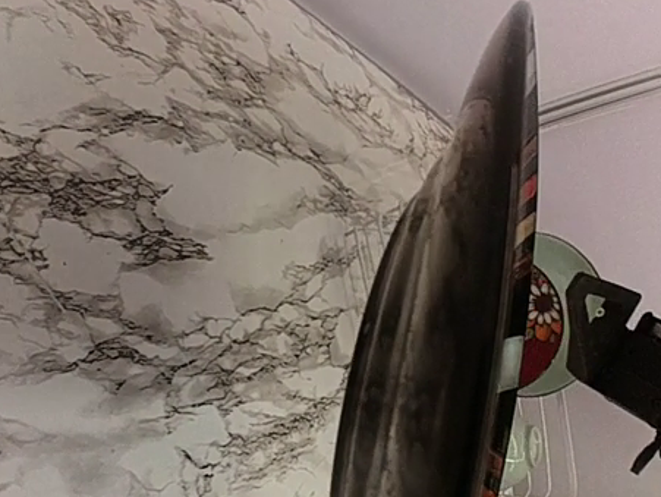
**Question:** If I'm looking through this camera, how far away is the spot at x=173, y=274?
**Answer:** The spot at x=173, y=274 appears at a camera distance of 314mm.

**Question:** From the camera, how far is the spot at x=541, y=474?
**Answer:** The range from the camera to the spot at x=541, y=474 is 688mm.

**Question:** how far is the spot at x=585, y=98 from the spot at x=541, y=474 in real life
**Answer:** The distance separating the spot at x=541, y=474 and the spot at x=585, y=98 is roughly 632mm.

